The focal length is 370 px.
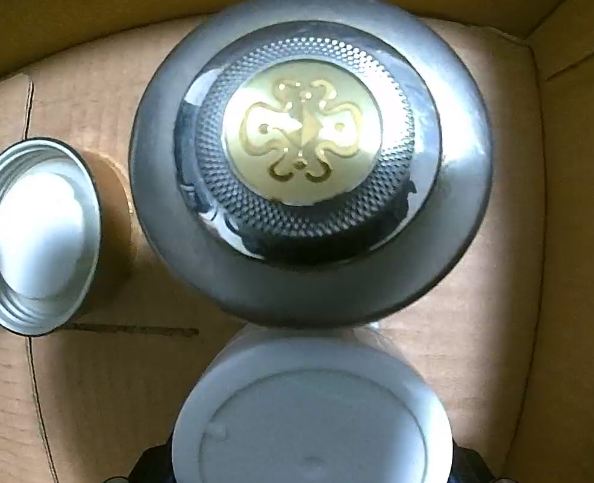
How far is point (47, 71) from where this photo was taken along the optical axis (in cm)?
11.3

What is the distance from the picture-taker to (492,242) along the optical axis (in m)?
0.11

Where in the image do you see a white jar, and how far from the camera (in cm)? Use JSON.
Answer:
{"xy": [313, 456], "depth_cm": 7.0}

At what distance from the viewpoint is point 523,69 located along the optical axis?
0.10 m

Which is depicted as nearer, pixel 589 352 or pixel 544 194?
pixel 589 352

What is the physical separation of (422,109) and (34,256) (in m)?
0.11

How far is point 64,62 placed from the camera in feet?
0.37

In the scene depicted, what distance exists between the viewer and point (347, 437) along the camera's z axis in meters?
0.07

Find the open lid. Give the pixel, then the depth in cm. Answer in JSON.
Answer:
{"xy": [33, 239], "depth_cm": 9.2}

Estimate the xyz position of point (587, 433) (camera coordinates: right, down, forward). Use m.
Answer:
(0.084, 0.050, 0.071)

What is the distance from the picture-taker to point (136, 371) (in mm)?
114

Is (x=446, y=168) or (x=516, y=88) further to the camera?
(x=516, y=88)

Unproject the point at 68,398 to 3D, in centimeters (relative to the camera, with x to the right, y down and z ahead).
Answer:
(-9.1, 5.6, 11.5)

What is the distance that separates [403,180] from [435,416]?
0.05m

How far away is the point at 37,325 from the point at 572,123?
0.18 m

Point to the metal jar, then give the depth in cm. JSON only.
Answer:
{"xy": [313, 161], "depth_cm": 5.3}

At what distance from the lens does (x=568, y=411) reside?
82mm

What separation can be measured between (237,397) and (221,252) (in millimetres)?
33

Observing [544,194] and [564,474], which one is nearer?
[564,474]

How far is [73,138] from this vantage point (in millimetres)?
113
